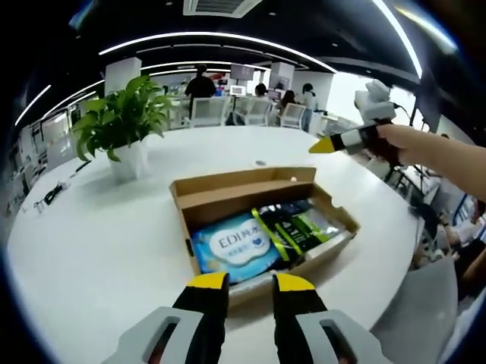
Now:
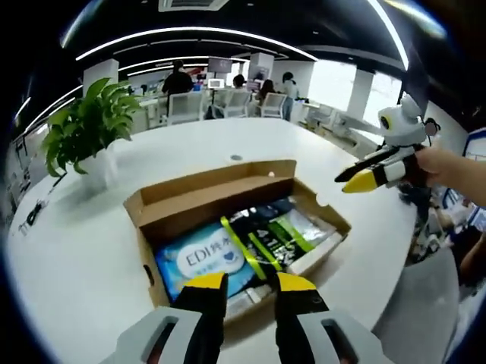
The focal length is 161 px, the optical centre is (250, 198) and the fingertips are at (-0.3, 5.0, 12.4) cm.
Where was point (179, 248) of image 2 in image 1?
[212, 232]
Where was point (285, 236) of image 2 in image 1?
[305, 229]
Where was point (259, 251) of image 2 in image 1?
[284, 238]
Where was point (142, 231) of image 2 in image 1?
[183, 213]
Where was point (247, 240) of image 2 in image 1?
[274, 229]
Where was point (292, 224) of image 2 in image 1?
[311, 219]
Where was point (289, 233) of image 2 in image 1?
[309, 226]
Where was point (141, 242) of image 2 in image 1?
[183, 222]
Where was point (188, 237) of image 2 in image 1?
[221, 224]
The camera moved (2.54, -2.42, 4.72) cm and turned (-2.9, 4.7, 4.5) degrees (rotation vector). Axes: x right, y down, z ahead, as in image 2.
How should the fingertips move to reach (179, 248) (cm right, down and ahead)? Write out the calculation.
In image 1: (212, 232)
Lens distortion: too large to triangulate
Depth by eye ≈ 22.3 cm
Right of the camera ≈ -11.0 cm
Down from the camera ≈ 7.7 cm
From the fingertips = (right, down, depth) - fingertips = (-11.0, 7.7, 22.3) - (-0.3, 5.0, 12.4) = (-10.7, 2.7, 9.9) cm
Between the fingers? no
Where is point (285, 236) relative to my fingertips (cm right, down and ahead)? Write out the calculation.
In image 1: (305, 229)
Lens distortion: small
Without the rotation = (305, 229) rotated by (2.9, -4.7, -4.5) degrees = (292, 216)
Parallax in y = 216 - 236 = -20 px
Pixels from centre = 216 - 198 = 18 px
Depth = (focal length · move down - pixels from centre · move ahead) / parallax = (161 · (-2.42) - 18 · 4.72) / (-20) = (-389.62 - 84.96) / (-20) = -474.58 / (-20) = 23.7 cm
Right of the camera ≈ 5.3 cm
Down from the camera ≈ 5.9 cm
From the fingertips = (right, down, depth) - fingertips = (5.3, 5.9, 23.7) - (-0.3, 5.0, 12.4) = (5.6, 0.9, 11.3) cm
Between the fingers? no
